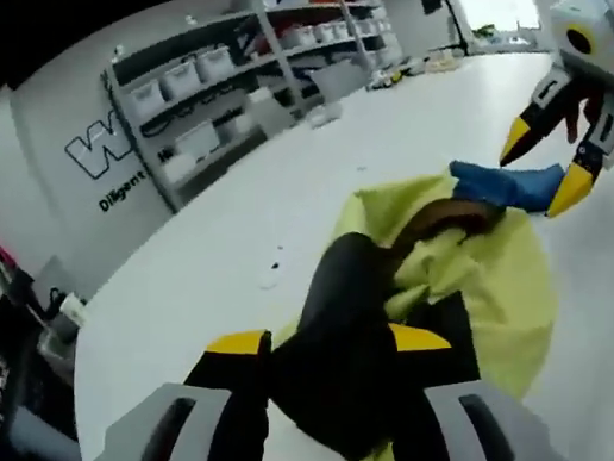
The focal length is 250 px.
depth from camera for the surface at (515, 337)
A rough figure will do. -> 12 centimetres
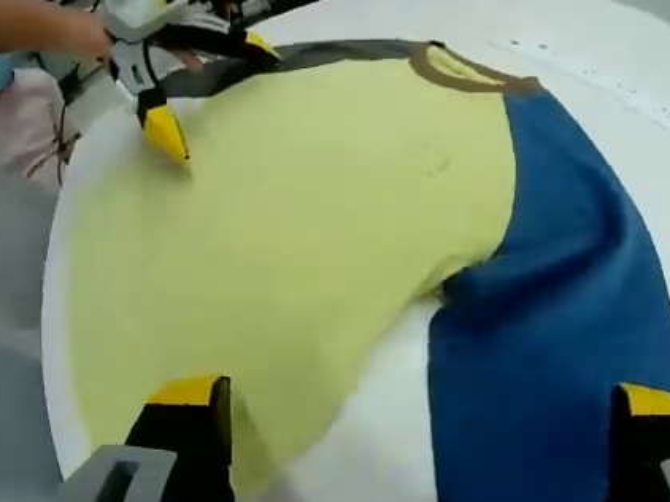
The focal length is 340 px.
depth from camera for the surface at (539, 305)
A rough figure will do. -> 13 centimetres
